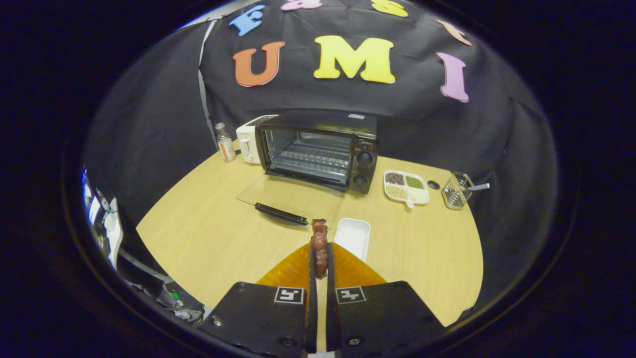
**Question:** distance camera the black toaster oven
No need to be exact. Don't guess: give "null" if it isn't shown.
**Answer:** Approximately 583 millimetres.

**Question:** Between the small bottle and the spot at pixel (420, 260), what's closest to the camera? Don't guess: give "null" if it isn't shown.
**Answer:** The spot at pixel (420, 260).

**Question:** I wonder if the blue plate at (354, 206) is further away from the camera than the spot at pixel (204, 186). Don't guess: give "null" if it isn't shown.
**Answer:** null

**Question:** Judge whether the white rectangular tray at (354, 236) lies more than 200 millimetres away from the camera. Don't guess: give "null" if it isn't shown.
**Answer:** Yep.

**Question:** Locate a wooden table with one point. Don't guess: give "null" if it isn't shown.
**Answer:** (208, 233)

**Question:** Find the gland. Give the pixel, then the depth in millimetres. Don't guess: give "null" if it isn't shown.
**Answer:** null

